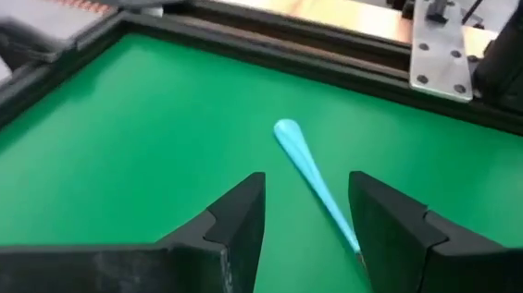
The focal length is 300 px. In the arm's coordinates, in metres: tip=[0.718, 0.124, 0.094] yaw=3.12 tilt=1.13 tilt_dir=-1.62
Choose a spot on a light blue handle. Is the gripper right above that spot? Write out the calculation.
Light blue handle: at (287, 131)
Spot straight below the gripper: (293, 267)
Offset right in the image ≈ -0.003 m
Offset up in the image ≈ 0.097 m
Image right, in the arm's axes = (cos(yaw), sin(yaw)) = (cos(3.12), sin(3.12)) = (-1.000, 0.022)
Image up, in the arm's axes = (-sin(yaw), cos(yaw)) = (-0.022, -1.000)
Move = offset right × image right + offset up × image up = -0.003 × (-1.000, 0.022) + 0.097 × (-0.022, -1.000) = (0.001, -0.097) m
New position = tip + move = (0.718, 0.124) + (0.001, -0.097) = (0.719, 0.027) m
Distance to move = √(0.001² + (-0.097)²) = 0.097 m
Lined up (within 0.02 m)? 0.097 ≥ 0.02, so no
